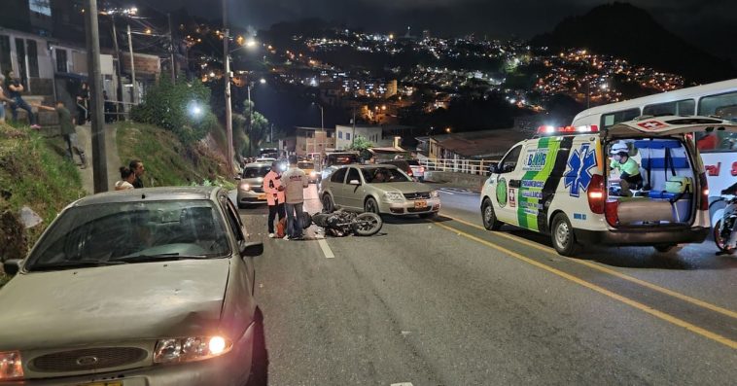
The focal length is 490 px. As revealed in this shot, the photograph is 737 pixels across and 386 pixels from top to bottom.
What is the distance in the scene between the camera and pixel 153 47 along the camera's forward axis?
4650 cm

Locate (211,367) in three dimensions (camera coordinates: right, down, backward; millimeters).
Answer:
(-938, 1039, -2916)

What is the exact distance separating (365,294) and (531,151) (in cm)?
518

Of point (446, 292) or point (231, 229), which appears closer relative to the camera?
point (231, 229)

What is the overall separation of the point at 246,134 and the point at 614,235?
58150 millimetres

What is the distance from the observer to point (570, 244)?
26.9ft

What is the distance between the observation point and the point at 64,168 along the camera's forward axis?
41.4 ft

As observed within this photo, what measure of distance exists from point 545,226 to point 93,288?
761 centimetres

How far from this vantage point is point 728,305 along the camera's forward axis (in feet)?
18.5

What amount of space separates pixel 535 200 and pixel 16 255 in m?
8.62

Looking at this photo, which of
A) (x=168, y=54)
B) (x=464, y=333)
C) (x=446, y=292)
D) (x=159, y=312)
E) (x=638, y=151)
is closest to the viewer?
(x=159, y=312)

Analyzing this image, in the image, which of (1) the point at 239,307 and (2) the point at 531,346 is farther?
(2) the point at 531,346

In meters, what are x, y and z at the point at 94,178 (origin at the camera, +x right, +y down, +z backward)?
(-5.62, -0.30, -10.02)

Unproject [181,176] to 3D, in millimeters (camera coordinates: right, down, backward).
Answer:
(-8822, -779, -23016)

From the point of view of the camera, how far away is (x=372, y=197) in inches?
509

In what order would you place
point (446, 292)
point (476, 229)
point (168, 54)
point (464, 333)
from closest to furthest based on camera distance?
point (464, 333), point (446, 292), point (476, 229), point (168, 54)

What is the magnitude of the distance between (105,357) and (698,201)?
8.53 metres

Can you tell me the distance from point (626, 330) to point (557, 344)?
2.89 ft

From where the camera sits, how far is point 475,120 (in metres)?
78.1

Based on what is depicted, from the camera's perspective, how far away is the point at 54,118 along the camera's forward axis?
56.5 ft

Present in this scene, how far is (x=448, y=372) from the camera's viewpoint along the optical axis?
4.04 metres

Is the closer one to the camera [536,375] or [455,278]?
[536,375]

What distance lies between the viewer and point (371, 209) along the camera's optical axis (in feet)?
43.0
